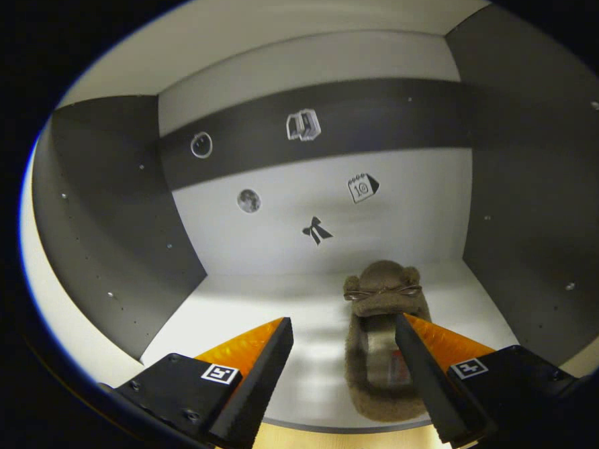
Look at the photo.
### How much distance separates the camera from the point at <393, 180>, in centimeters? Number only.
27.2

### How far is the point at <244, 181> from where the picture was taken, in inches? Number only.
12.8

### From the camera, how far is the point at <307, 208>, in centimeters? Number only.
32.0

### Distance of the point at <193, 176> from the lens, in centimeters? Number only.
33.6

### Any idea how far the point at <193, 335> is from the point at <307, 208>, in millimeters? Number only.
282

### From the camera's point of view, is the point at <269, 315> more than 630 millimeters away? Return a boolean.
false

